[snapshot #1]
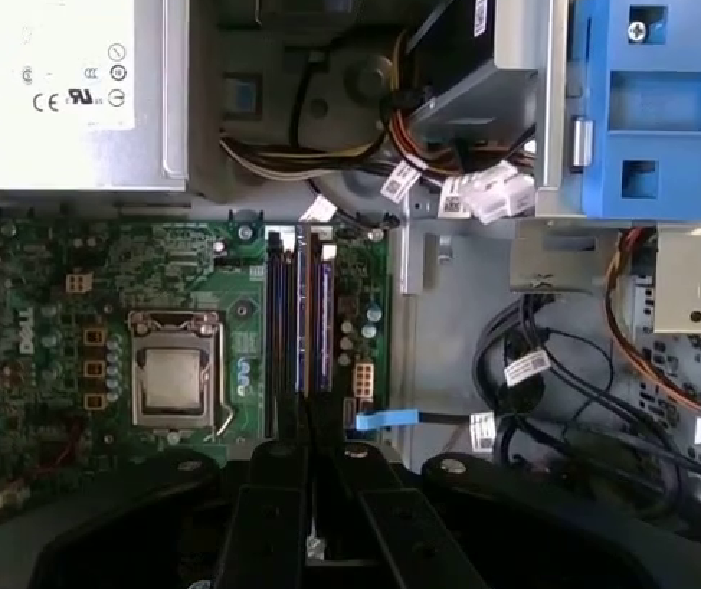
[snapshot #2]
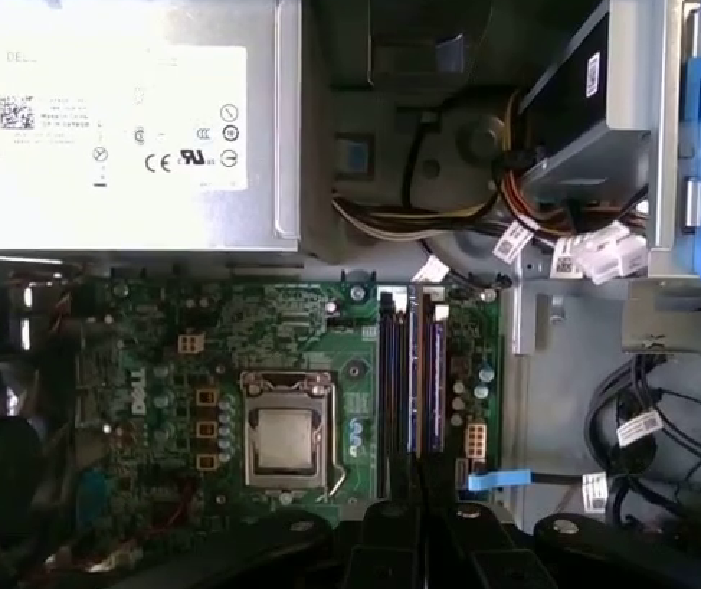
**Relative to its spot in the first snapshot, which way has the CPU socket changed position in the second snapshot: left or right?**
right

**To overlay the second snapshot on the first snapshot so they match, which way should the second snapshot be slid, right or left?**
left

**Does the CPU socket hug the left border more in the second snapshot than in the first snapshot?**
no

